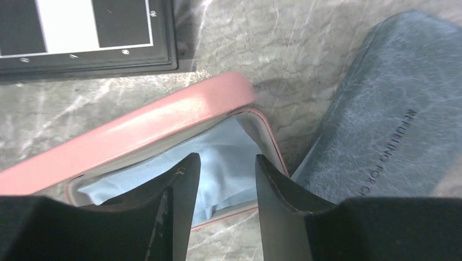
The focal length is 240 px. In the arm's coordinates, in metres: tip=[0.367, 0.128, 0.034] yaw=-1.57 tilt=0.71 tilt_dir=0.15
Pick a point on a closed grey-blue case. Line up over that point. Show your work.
Closed grey-blue case: pixel (387, 114)
Going straight down, the gripper lands at: (230, 151)
Error right in the picture ~ 0.089 m
Error up in the picture ~ 0.030 m
Picture right, in the arm's axes = (cos(yaw), sin(yaw)) = (cos(-1.57), sin(-1.57)) = (0.001, -1.000)
Picture up, in the arm's axes = (-sin(yaw), cos(yaw)) = (1.000, 0.001)
Move = error right * picture right + error up * picture up = 0.089 * (0.001, -1.000) + 0.030 * (1.000, 0.001) = (0.030, -0.089) m
Target = tip + move = (0.367, 0.128) + (0.030, -0.089) = (0.397, 0.039) m
Distance to move = sqrt(0.030**2 + (-0.089)**2) = 0.094 m
Lined up before moving (within 0.02 m)? 0.094 >= 0.02, so no
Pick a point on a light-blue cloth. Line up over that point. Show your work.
Light-blue cloth: pixel (218, 143)
Going straight down, the gripper lands at: (230, 151)
Error right in the picture ~ -0.008 m
Error up in the picture ~ 0.005 m
Picture right, in the arm's axes = (cos(yaw), sin(yaw)) = (cos(-1.57), sin(-1.57)) = (0.001, -1.000)
Picture up, in the arm's axes = (-sin(yaw), cos(yaw)) = (1.000, 0.001)
Move = error right * picture right + error up * picture up = -0.008 * (0.001, -1.000) + 0.005 * (1.000, 0.001) = (0.005, 0.008) m
Target = tip + move = (0.367, 0.128) + (0.005, 0.008) = (0.372, 0.136) m
Distance to move = sqrt(0.005**2 + 0.008**2) = 0.009 m
Lined up before moving (within 0.02 m)? 0.009 < 0.02, so yes
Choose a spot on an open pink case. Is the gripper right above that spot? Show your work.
Open pink case: pixel (141, 122)
Going straight down, the gripper lands at: (230, 151)
Error right in the picture ~ -0.021 m
Error up in the picture ~ 0.031 m
Picture right, in the arm's axes = (cos(yaw), sin(yaw)) = (cos(-1.57), sin(-1.57)) = (0.001, -1.000)
Picture up, in the arm's axes = (-sin(yaw), cos(yaw)) = (1.000, 0.001)
Move = error right * picture right + error up * picture up = -0.021 * (0.001, -1.000) + 0.031 * (1.000, 0.001) = (0.031, 0.021) m
Target = tip + move = (0.367, 0.128) + (0.031, 0.021) = (0.398, 0.149) m
Distance to move = sqrt(0.031**2 + 0.021**2) = 0.037 m
Lined up (within 0.02 m)? 0.037 >= 0.02, so no
